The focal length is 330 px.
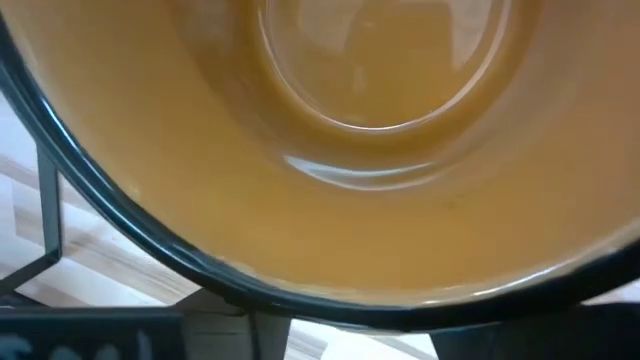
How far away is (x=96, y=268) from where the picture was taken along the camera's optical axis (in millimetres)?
207

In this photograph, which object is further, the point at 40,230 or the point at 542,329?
the point at 40,230

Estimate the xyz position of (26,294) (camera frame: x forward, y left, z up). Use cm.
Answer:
(23.3, 21.4, -8.2)

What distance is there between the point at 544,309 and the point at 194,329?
0.051m

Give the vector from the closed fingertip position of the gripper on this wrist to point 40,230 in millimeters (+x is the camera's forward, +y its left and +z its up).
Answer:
(96, 190, -13)

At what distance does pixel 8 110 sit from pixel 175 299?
140 millimetres

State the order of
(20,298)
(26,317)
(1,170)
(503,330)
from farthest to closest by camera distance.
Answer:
1. (20,298)
2. (1,170)
3. (503,330)
4. (26,317)

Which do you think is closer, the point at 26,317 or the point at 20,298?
the point at 26,317

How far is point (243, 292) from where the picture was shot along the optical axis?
6.0 cm

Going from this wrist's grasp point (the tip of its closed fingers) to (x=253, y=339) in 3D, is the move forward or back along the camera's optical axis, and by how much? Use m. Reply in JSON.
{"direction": "back", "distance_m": 0.051}

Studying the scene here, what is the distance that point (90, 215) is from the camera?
19.1 cm

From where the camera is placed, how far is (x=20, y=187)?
195 millimetres

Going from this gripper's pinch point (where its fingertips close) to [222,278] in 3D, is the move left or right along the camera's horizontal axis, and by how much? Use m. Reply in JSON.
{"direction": "left", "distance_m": 0.028}

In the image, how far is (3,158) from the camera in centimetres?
18.9

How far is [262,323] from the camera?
6.3 centimetres

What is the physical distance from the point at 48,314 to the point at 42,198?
0.211 meters

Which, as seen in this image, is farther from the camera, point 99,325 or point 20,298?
point 20,298

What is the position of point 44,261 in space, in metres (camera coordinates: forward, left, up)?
(0.206, 0.178, -0.051)

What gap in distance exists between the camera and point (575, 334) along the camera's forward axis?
0.043 meters

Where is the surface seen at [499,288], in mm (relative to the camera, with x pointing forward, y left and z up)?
(51, -28, -17)

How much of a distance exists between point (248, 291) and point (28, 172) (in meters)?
0.206

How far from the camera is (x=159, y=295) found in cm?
20.3

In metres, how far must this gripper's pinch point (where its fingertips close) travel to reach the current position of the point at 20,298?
0.270

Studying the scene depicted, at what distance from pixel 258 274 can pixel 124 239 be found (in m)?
0.172

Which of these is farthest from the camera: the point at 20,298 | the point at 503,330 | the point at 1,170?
the point at 20,298

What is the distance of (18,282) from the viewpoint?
0.191 metres

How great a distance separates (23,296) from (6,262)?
29 mm
